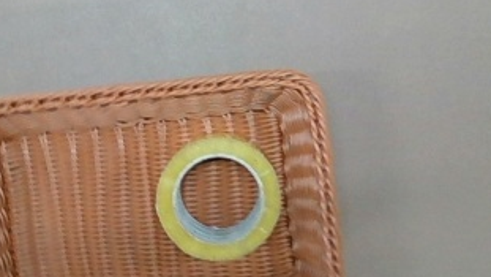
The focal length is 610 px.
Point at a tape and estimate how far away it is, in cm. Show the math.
Location: (215, 244)
Edges: (218, 136), (218, 260)
Size in the image = 260 − 136 = 124 px
Real size ≈ 11.2 cm
Depth = focal length × real size ÷ size in the image = 610 × 11.2 ÷ 124 = 55.1 cm
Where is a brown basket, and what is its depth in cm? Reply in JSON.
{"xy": [60, 247], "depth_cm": 59.6}
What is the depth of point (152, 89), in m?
0.544
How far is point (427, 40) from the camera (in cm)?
61.5
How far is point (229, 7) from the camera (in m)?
0.607
